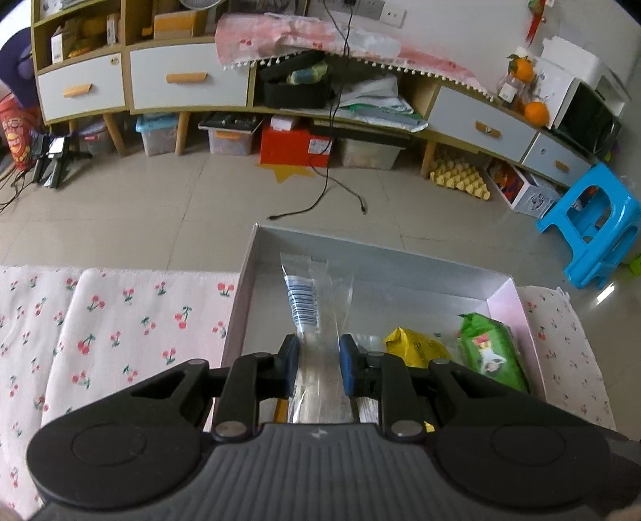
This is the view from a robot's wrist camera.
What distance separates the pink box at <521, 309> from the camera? roughly 232 millimetres
